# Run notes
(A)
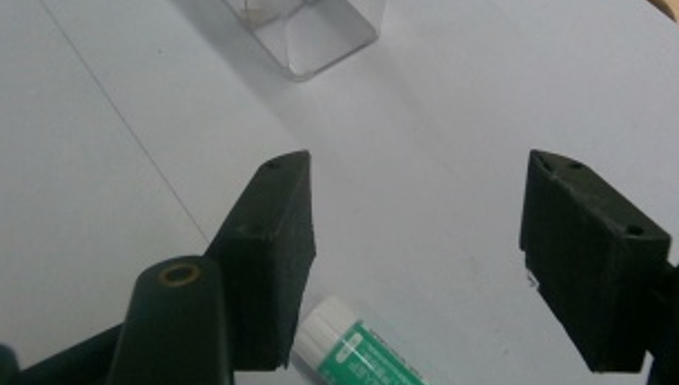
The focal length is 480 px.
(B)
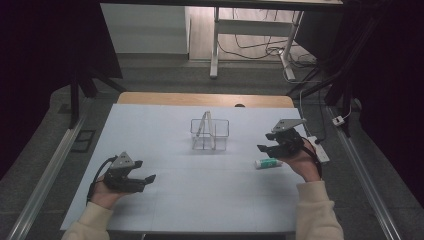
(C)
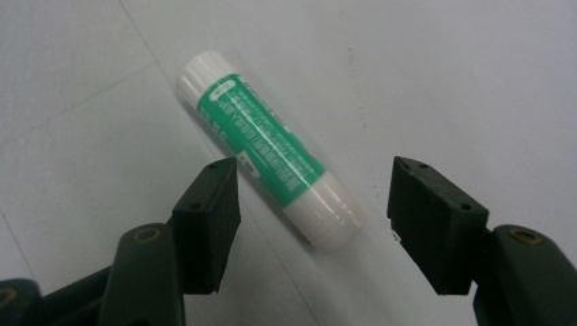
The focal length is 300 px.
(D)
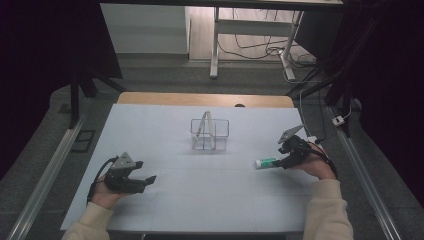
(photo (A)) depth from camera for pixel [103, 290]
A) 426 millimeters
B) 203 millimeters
B
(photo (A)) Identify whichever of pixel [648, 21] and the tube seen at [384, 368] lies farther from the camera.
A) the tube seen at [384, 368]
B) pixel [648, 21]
B
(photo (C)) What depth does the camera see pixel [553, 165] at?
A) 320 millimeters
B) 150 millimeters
B
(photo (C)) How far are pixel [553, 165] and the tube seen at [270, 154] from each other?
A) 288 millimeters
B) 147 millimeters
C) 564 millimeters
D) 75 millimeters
B
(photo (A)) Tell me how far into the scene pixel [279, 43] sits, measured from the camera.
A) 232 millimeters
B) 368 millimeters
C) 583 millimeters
A
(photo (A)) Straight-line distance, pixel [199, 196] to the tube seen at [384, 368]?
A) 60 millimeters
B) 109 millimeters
B
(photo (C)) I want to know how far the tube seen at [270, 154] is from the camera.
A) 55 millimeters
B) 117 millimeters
B
